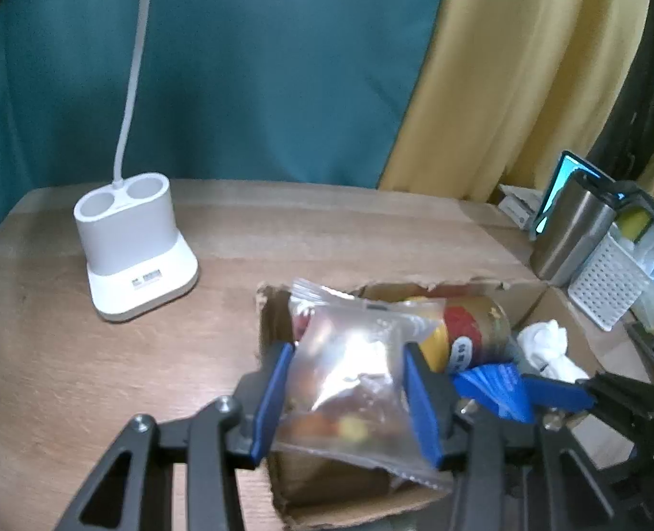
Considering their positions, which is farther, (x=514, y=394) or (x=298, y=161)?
(x=298, y=161)

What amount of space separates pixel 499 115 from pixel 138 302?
497 mm

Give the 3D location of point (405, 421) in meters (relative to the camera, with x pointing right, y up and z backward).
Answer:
(0.029, -0.059, -0.096)

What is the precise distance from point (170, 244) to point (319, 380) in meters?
0.212

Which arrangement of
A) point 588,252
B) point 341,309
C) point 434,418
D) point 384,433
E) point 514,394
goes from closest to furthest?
point 434,418
point 384,433
point 341,309
point 514,394
point 588,252

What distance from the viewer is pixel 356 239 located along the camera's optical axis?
332mm

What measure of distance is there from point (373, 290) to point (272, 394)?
10.2 cm

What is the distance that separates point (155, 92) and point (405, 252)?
36.5 centimetres

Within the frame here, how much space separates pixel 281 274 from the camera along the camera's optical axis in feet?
0.882

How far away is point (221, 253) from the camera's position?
10.83 inches

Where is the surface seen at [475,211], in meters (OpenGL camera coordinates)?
(0.258, 0.097, -0.458)

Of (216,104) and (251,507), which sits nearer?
(251,507)

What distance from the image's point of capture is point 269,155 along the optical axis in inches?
14.55

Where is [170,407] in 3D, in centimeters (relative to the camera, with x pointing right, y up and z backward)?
(-10.4, -9.1, -15.6)

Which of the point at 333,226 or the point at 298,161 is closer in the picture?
the point at 333,226

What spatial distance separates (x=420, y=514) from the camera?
0.412 feet

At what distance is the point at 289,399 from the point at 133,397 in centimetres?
13.5

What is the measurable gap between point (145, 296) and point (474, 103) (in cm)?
44.9

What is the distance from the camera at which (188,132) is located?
0.319 metres

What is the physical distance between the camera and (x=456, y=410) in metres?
0.070

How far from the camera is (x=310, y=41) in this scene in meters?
0.261

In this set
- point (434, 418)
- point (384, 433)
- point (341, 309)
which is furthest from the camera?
point (341, 309)

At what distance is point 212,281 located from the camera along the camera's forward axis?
0.804 feet
